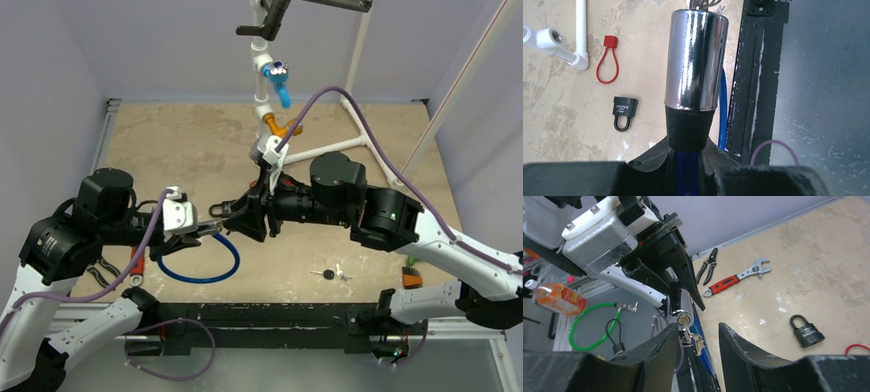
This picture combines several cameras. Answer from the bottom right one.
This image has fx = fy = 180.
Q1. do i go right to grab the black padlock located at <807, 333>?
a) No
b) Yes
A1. b

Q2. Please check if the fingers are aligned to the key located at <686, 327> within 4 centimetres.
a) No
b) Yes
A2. b

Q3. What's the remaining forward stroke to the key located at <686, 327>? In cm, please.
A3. 0.8 centimetres

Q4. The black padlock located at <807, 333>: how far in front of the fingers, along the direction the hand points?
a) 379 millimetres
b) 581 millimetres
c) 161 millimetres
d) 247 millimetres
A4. c

